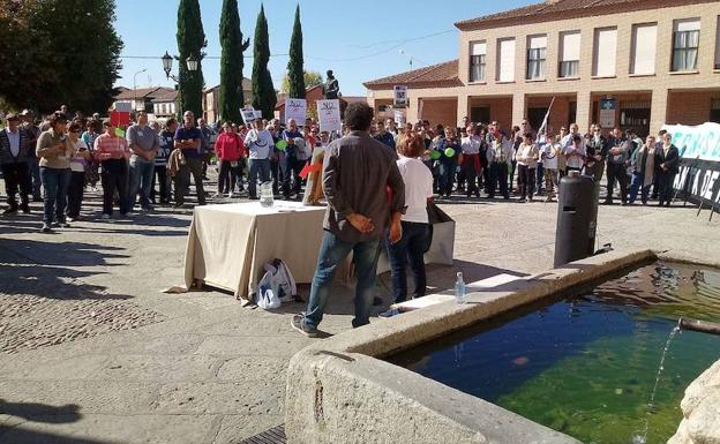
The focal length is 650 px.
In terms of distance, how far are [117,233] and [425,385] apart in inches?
321

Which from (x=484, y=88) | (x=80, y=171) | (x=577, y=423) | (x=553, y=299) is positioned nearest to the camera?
(x=577, y=423)

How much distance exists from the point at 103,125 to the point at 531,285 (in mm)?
10889

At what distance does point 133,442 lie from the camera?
3385mm

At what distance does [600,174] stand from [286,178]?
7.29m

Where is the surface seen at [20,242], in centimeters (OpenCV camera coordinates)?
(-462, 28, 877)

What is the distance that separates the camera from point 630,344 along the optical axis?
490 cm

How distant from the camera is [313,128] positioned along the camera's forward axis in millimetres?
17234

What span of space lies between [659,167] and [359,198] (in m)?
12.5

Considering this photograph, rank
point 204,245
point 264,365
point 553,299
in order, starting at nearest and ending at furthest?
point 264,365 → point 553,299 → point 204,245

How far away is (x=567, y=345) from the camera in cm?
478

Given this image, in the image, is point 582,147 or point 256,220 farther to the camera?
point 582,147

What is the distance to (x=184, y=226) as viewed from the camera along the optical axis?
35.1 feet

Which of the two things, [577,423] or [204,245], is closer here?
[577,423]

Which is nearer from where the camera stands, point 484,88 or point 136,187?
point 136,187

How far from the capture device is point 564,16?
32281mm

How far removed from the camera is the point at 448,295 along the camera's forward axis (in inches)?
194

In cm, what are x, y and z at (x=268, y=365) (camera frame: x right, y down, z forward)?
(-64, 99, 448)

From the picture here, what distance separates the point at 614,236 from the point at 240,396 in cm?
792

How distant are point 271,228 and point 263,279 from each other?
1.56 ft

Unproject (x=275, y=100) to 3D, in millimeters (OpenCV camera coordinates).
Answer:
(-6564, -9377, 49969)

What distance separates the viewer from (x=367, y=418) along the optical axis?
283 cm

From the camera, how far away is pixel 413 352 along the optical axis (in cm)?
396
